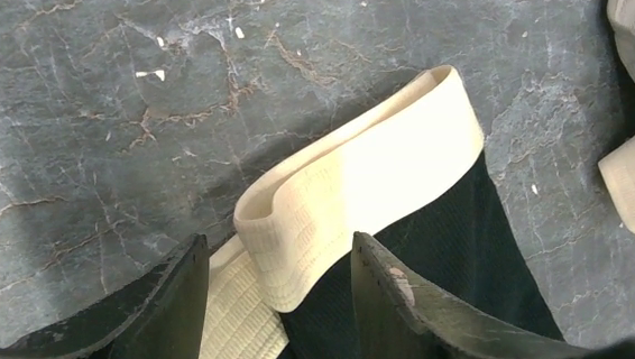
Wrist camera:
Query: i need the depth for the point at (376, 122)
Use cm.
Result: 17.1
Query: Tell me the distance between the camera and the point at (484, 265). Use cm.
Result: 21.4
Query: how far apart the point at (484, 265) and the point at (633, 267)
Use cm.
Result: 13.7
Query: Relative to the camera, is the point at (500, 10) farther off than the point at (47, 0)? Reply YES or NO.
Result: YES
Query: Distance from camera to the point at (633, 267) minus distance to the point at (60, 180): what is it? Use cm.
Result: 15.6
